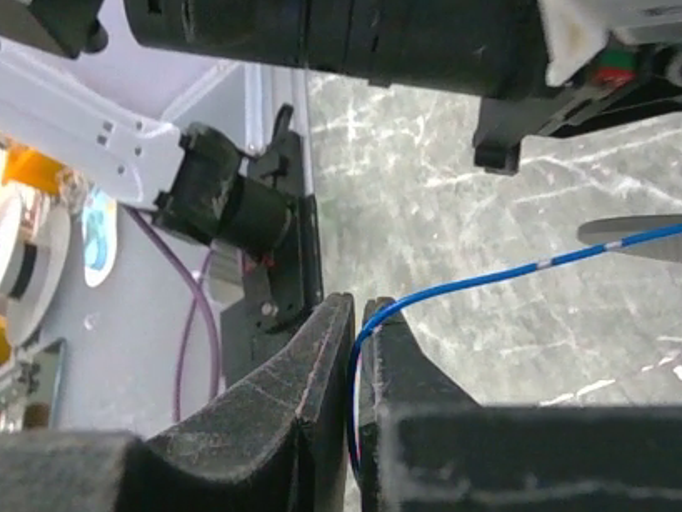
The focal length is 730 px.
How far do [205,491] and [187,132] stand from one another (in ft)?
1.78

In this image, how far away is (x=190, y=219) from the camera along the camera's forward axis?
0.58 m

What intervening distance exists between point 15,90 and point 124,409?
0.40 metres

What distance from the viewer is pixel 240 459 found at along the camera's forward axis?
2.77 inches

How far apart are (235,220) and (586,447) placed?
1.945 ft

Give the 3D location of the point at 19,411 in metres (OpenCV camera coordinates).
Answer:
(-0.395, 0.190, 0.926)

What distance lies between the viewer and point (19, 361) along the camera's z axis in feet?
3.11

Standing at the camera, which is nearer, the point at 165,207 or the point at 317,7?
the point at 317,7

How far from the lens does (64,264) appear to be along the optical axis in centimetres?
97.8

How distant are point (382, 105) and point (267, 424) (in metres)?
0.57

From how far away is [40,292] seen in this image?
3.225 ft

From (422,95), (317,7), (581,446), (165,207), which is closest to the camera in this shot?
(581,446)

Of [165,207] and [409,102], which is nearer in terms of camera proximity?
[165,207]

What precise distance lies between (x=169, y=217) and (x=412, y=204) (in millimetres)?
190

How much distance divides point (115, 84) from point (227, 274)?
0.34m

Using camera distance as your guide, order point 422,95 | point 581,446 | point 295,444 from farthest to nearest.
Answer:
point 422,95, point 295,444, point 581,446

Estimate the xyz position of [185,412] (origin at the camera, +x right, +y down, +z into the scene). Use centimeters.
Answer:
(-14.2, 14.3, 68.4)

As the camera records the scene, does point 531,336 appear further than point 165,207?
No

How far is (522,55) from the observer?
18.8cm

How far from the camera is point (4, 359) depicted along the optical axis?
227.6 centimetres

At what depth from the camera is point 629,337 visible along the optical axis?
1.331ft

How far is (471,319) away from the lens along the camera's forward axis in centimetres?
49.1

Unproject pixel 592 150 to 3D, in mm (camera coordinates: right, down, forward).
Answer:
(166, -69, 464)
